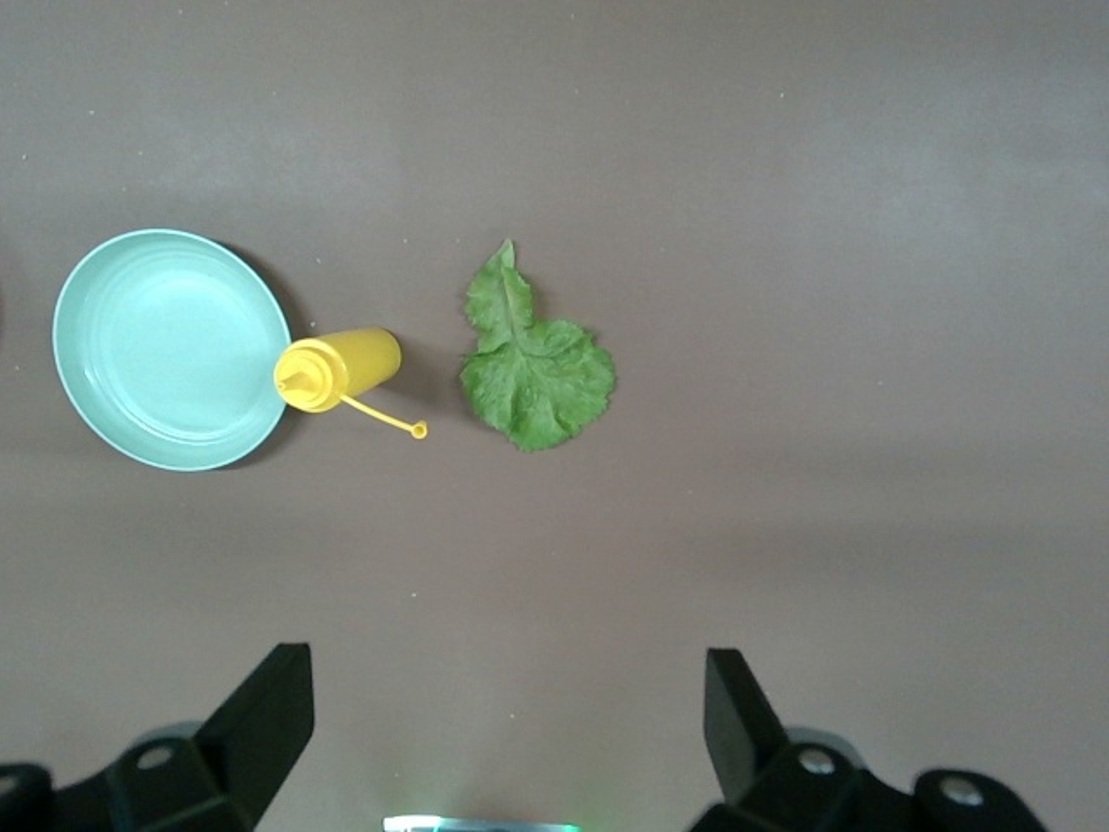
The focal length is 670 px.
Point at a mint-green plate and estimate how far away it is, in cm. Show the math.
Location: (170, 333)
Endpoints: (160, 467), (179, 230)
Size in pixels = sqrt((179 - 160)^2 + (467 - 230)^2) = 238 px
True size ≈ 19.9 cm
Distance from the camera = focal length * true size / size in pixels = 670 * 19.9 / 238 = 56.0 cm
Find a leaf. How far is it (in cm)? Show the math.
Location: (538, 380)
Endpoints: (468, 298), (581, 429)
Size in pixels = sqrt((581 - 468)^2 + (429 - 298)^2) = 173 px
True size ≈ 14.4 cm
Distance from the camera = focal length * true size / size in pixels = 670 * 14.4 / 173 = 55.8 cm
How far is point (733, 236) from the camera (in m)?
0.539
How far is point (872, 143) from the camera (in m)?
0.521
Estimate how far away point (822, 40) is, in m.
0.507
